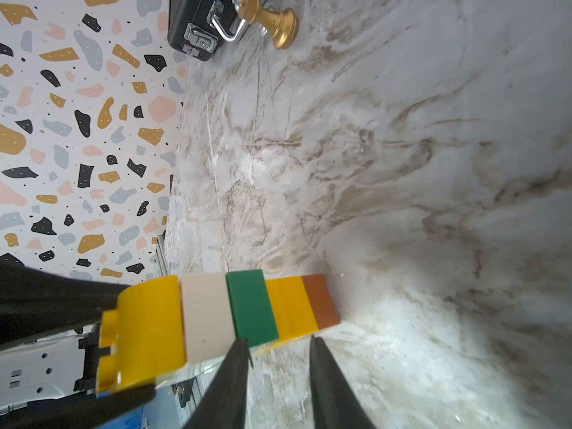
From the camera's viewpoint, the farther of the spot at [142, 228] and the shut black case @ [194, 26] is the spot at [142, 228].
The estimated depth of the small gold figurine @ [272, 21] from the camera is 19.7cm.
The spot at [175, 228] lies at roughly 51.2cm from the camera.
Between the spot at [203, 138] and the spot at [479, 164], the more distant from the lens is the spot at [203, 138].
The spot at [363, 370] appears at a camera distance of 13.9cm.
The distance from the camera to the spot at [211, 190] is 35.0cm.
